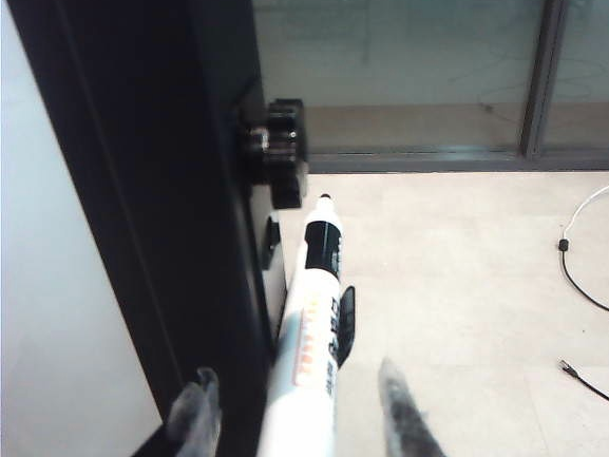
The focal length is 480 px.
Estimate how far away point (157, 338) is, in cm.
11.0
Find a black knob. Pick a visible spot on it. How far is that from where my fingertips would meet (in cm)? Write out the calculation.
Where the fingertips would meet: at (298, 389), depth ~ 9.6 cm
Black knob: at (278, 143), depth ~ 9.2 cm
Forward = object depth - fingertip depth = 9.2 - 9.6 = -0.4 cm
Right of the fingertips ~ -0.4 cm
Down from the fingertips ~ -4.8 cm
Total distance = sqrt(forward**2 + right**2 + down**2) = sqrt((-0.4)**2 + (-0.4)**2 + (-4.8)**2) = 4.8 cm
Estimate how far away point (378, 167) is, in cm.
181.8
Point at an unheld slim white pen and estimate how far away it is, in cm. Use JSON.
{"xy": [299, 422], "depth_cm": 9.4}
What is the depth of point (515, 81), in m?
1.67
